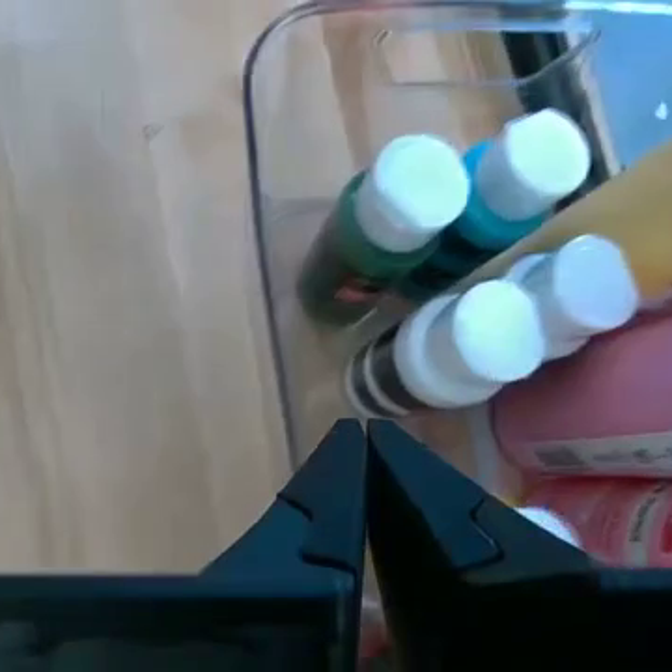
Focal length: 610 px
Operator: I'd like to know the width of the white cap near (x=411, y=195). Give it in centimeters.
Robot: 3.3 cm
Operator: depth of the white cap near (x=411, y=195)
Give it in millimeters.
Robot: 160 mm
